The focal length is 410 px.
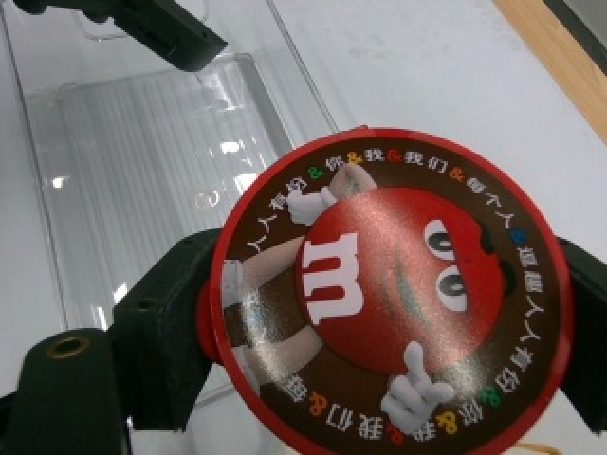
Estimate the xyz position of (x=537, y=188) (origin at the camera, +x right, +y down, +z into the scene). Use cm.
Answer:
(19.4, -3.2, 32.6)

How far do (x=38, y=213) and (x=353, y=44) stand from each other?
28.4 cm

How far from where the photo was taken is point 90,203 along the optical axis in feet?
0.928

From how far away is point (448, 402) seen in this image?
0.070m

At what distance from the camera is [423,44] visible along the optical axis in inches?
15.09

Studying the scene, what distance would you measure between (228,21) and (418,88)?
0.177m

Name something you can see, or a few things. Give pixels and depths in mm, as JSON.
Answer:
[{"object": "tray", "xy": [150, 124], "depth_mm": 313}, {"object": "round red candy container", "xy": [389, 292], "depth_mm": 77}]

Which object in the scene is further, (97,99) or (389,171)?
(97,99)

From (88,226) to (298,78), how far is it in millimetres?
197

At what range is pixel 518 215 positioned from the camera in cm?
7.9

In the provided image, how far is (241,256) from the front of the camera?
8.1 cm

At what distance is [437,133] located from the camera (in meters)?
0.339

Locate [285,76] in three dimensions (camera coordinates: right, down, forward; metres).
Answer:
(-0.014, -0.127, 0.347)

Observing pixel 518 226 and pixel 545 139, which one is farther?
pixel 545 139

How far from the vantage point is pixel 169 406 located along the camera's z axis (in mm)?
72

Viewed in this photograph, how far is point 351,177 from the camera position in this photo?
84mm

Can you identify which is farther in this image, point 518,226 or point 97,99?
point 97,99

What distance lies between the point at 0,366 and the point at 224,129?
20.1 centimetres
